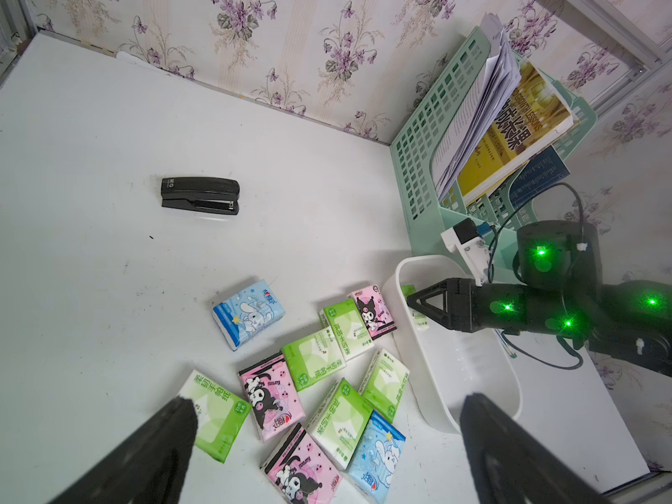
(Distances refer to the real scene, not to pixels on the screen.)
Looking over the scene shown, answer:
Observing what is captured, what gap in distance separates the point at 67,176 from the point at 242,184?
0.222 m

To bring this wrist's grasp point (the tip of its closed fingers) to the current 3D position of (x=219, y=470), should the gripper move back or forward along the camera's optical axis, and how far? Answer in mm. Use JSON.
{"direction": "forward", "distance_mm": 193}

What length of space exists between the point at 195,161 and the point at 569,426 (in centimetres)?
79.4

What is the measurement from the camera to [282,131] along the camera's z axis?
57.9 cm

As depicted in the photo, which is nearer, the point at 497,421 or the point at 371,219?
the point at 497,421

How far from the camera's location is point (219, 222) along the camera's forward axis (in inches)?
16.52

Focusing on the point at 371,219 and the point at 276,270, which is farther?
the point at 371,219

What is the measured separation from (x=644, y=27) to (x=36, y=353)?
1.133 m

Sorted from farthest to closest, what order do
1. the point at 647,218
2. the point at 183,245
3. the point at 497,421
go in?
the point at 647,218 > the point at 183,245 > the point at 497,421

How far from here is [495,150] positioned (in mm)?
576

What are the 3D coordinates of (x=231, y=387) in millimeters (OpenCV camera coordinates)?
(-123, 147, 328)

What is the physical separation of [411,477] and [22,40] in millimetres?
851

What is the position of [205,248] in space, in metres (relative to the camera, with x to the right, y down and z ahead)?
(-0.184, -0.005, 0.392)

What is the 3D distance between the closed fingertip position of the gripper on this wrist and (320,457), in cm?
26.7

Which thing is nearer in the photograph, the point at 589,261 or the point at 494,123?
the point at 589,261

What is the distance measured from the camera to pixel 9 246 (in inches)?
11.79

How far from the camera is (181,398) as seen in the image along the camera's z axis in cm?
8.9

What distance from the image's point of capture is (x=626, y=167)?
2.323ft

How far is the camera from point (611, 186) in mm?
731

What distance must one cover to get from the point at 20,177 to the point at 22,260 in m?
0.109

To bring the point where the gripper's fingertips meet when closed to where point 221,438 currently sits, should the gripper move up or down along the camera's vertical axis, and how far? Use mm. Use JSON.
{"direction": "down", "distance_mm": 124}

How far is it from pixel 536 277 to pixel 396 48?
506 millimetres

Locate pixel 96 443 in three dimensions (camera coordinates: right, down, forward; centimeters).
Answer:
(-22.4, 16.7, 26.0)

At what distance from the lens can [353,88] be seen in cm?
63.6

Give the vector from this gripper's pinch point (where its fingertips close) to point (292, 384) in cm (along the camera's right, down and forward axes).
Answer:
(-5.0, 9.6, 23.7)

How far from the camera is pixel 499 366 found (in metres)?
0.461

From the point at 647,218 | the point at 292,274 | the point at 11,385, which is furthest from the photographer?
the point at 647,218
